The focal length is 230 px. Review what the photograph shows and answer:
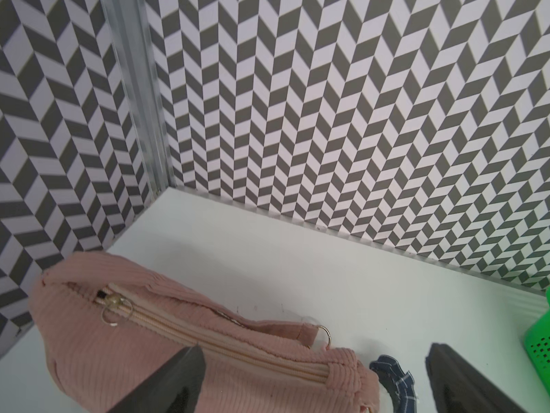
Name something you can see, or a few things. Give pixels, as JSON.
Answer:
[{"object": "bag", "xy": [120, 343]}, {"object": "zipper", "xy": [222, 341]}]

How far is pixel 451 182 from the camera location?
0.356m

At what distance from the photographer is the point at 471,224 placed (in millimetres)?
387

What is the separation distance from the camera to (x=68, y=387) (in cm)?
18.4

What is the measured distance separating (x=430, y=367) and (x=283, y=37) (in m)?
0.342

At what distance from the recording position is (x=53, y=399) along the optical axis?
0.231 meters

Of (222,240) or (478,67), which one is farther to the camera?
(222,240)

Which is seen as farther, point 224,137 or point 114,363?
point 224,137

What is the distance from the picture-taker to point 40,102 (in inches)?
10.66

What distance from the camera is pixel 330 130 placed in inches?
14.01

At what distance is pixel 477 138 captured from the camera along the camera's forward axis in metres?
0.312

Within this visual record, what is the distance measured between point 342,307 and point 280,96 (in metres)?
0.312

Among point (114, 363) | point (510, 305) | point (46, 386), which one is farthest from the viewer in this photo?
point (510, 305)

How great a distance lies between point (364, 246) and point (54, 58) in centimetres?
49.7

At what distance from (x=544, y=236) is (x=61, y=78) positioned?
742 mm

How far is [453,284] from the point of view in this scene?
41.4cm

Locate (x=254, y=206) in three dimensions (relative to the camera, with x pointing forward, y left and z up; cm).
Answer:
(47.7, 3.8, -0.2)

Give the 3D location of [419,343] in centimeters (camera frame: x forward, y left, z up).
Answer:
(32.1, -21.6, -19.1)
